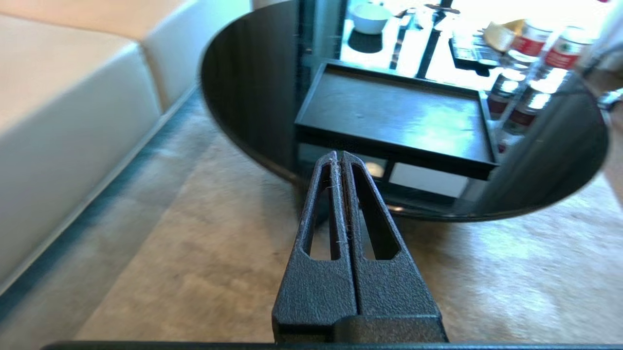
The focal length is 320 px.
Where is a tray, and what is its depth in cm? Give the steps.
Position in the image: (394, 109)
Edges: (304, 101), (489, 137)
Apparent span = sqrt((489 - 304)^2 + (137 - 101)^2) = 188 px
Actual span ≈ 36.4 cm
Depth = focal length * actual span / apparent span = 320 * 36.4 / 188 = 62.0 cm
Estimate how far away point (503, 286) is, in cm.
87.3
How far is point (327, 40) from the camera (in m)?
0.868
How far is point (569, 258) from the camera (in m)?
0.947
